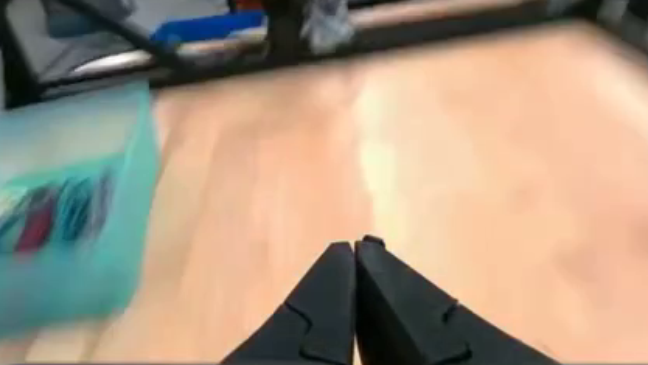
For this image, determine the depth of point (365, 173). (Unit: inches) 17.3 inches
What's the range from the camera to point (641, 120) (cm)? 44.3 centimetres
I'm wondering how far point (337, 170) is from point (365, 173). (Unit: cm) 2.7 centimetres
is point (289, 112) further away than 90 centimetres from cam no
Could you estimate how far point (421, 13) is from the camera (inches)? 28.3 inches
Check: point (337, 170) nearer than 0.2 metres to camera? no
